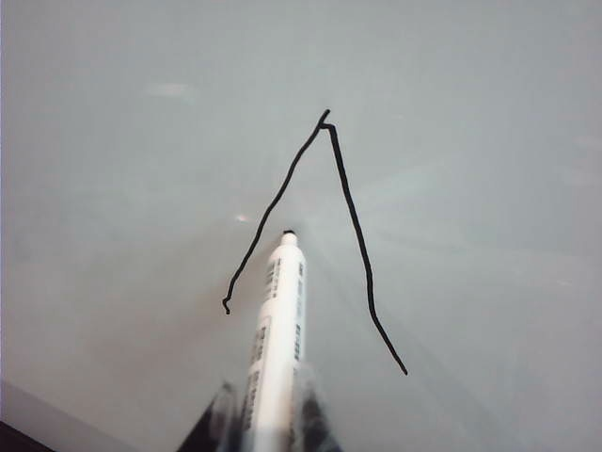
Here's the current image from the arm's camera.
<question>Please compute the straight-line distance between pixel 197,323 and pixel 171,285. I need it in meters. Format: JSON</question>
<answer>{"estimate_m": 0.032}</answer>
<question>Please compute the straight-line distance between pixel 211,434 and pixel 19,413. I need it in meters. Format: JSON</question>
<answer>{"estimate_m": 0.386}</answer>
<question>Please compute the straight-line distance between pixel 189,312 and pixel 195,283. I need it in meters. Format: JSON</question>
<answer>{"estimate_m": 0.021}</answer>
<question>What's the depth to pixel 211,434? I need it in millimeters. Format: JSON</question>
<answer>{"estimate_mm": 80}</answer>
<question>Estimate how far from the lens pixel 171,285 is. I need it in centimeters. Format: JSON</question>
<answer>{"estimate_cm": 29.8}</answer>
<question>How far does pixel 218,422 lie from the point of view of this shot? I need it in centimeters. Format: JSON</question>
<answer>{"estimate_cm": 8.3}</answer>
